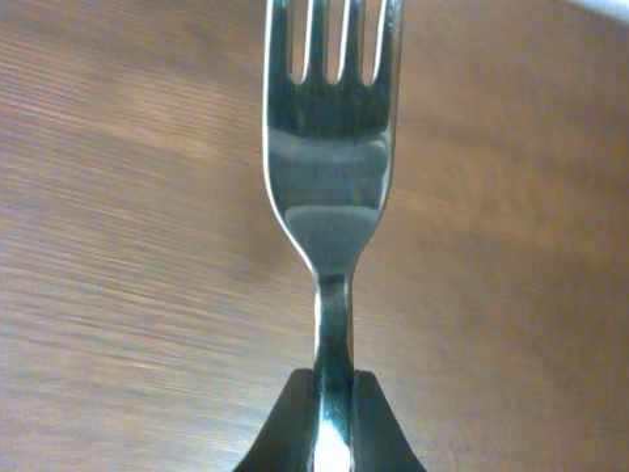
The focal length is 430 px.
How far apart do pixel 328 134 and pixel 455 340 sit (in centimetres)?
17.9

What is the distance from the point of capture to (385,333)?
224mm

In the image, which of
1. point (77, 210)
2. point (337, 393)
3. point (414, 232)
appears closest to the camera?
point (337, 393)

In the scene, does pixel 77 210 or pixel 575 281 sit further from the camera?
pixel 575 281

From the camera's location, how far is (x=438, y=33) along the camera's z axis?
22.5cm

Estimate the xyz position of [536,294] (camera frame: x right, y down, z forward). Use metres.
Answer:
(0.127, 0.033, 0.237)

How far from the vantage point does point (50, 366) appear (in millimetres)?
203

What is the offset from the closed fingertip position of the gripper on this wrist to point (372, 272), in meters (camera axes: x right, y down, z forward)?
(0.028, -0.016, 0.128)

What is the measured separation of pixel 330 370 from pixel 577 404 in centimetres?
22.3

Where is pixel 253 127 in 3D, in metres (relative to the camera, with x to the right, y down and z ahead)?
(-0.030, -0.054, 0.213)

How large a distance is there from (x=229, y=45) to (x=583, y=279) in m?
0.23

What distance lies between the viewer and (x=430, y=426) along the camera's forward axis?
229 millimetres

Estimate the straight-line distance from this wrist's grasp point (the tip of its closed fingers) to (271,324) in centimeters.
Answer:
12.4

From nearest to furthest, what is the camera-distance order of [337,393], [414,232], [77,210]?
1. [337,393]
2. [77,210]
3. [414,232]

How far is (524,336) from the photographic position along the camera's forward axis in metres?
0.24

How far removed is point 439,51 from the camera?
226 millimetres

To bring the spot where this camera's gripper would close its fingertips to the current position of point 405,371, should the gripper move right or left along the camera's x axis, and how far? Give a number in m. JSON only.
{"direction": "right", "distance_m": 0.046}

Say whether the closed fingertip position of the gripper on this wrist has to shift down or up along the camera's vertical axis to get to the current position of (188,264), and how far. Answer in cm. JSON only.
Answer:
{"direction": "up", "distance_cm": 2.1}

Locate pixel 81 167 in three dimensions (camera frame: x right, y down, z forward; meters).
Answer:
(-0.109, -0.032, 0.203)

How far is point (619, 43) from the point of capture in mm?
241

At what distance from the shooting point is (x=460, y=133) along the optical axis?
0.749ft

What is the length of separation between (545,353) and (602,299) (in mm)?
47

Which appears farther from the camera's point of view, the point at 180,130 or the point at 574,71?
the point at 574,71

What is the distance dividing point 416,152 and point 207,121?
0.11 metres

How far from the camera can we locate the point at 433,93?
226mm

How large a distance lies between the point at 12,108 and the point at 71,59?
0.114 feet
